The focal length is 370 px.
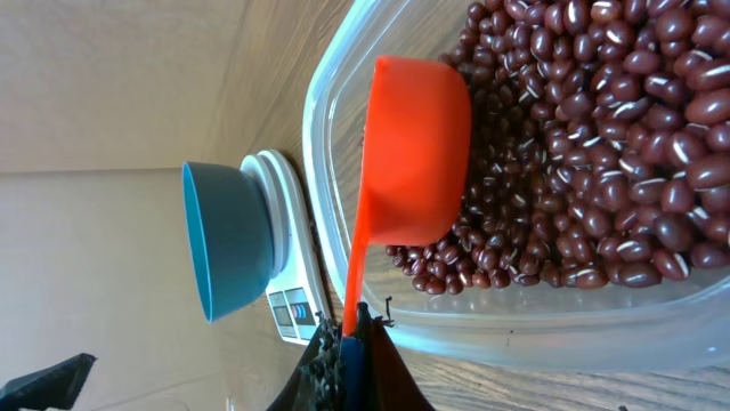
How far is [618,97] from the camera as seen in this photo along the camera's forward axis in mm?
87

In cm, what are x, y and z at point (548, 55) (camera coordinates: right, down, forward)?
(5.2, -4.2, 10.3)

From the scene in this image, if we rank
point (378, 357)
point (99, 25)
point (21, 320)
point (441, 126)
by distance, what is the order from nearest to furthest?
1. point (378, 357)
2. point (441, 126)
3. point (99, 25)
4. point (21, 320)

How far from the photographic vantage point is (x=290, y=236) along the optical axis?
0.37 metres

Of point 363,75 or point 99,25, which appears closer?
point 363,75

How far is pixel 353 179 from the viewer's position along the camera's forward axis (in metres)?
0.29

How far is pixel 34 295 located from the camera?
0.91m

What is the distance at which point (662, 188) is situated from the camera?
0.261 feet

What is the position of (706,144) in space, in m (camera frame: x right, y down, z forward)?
(0.068, -0.012, 0.073)

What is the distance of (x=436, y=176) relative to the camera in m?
0.10

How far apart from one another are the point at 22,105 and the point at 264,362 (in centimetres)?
60.3

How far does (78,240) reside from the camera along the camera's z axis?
3.160 feet

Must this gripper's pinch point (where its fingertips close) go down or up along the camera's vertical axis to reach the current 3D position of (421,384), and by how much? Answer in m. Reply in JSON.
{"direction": "down", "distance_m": 0.085}

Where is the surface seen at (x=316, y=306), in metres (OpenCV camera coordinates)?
(-0.043, 0.097, 0.349)

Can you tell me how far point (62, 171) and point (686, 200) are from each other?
1233mm

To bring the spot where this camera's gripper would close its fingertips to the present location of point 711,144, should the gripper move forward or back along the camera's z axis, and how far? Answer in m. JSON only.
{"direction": "back", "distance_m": 0.023}

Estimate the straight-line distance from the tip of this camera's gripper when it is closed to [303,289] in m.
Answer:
0.27

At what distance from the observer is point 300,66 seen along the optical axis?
1.178 ft

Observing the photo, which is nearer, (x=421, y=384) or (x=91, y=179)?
(x=421, y=384)

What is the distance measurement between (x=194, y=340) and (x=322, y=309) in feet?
2.90

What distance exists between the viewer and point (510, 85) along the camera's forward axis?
0.12 meters

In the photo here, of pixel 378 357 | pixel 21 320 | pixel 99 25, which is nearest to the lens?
pixel 378 357

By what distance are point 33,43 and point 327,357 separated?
0.66 metres

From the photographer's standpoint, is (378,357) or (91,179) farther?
(91,179)

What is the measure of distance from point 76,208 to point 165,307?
352 mm

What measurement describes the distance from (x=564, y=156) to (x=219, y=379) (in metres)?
1.19

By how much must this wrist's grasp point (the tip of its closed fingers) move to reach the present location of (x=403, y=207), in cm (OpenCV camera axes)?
(1.2, -3.4, 1.2)
